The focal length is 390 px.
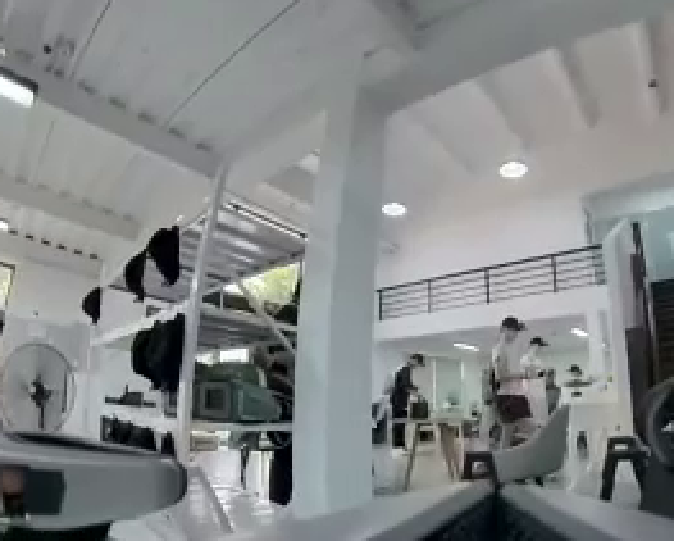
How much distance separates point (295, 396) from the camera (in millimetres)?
1642

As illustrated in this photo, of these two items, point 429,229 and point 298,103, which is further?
point 429,229

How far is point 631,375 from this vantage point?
2097mm

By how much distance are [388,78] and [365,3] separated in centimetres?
40.3

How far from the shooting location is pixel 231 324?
175.4 cm

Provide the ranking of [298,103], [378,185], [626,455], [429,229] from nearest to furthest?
[626,455]
[378,185]
[298,103]
[429,229]

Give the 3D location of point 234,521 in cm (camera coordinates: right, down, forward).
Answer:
(-48.0, 98.0, 148.2)

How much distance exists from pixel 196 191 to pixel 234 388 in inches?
101.86

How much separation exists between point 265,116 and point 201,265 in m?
1.506

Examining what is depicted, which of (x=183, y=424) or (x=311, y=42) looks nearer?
(x=183, y=424)

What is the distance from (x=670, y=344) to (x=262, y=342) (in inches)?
164.86

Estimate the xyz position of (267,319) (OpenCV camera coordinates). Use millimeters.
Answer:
(-290, 198, 1692)

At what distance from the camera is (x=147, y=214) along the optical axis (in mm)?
4366

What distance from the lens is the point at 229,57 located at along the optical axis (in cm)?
220.8

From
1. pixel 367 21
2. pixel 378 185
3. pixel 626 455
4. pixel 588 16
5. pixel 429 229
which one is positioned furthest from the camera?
pixel 429 229

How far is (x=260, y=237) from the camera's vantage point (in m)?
1.931

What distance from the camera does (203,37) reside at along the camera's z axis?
2.073 meters

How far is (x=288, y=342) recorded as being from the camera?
1.739 meters

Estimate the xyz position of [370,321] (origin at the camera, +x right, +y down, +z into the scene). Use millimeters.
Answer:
(141, 227, 1740)

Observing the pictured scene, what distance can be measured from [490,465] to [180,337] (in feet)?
4.004

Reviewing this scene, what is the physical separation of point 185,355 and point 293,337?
0.487m

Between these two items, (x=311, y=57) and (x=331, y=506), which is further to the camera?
(x=311, y=57)

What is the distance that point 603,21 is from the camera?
47.60 inches
